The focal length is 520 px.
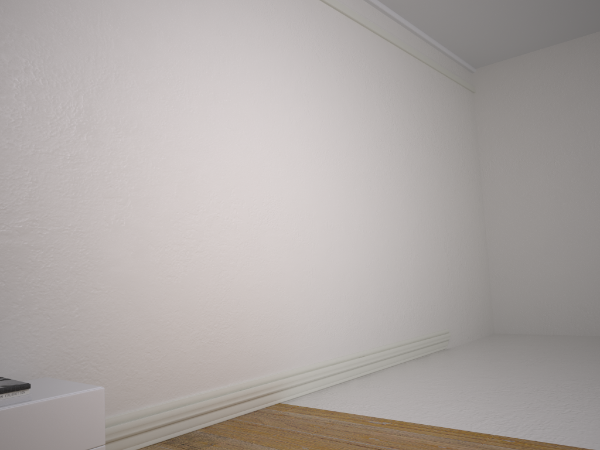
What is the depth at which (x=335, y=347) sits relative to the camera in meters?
3.74

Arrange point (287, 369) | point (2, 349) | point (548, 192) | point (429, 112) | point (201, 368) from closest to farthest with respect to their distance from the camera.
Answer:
point (2, 349) → point (201, 368) → point (287, 369) → point (429, 112) → point (548, 192)

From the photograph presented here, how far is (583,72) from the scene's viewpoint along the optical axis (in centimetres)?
562

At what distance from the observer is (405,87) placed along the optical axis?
500 cm

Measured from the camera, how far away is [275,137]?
11.4ft

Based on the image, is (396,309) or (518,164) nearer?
(396,309)

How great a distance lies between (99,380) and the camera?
2.37 m

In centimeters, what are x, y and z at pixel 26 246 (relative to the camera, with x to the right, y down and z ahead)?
(-124, 9, 218)

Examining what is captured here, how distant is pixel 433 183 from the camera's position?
526 cm

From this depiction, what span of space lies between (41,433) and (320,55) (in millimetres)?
3155

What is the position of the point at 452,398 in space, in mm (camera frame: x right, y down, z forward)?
(800, 1050, 3148)

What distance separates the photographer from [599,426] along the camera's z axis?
96.8 inches

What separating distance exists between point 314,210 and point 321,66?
114 centimetres

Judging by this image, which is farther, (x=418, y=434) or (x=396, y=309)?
(x=396, y=309)

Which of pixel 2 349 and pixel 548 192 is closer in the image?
pixel 2 349

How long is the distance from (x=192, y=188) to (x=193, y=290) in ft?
1.85

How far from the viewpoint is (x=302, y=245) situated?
11.7 feet

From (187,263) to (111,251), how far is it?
44 centimetres

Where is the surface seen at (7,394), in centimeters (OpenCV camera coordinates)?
(-99, 53, 164)

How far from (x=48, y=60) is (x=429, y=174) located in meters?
3.69

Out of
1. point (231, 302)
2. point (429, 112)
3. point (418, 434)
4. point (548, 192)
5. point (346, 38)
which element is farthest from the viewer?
point (548, 192)

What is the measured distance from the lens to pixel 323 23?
4.04m

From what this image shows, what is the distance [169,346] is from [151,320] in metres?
0.18
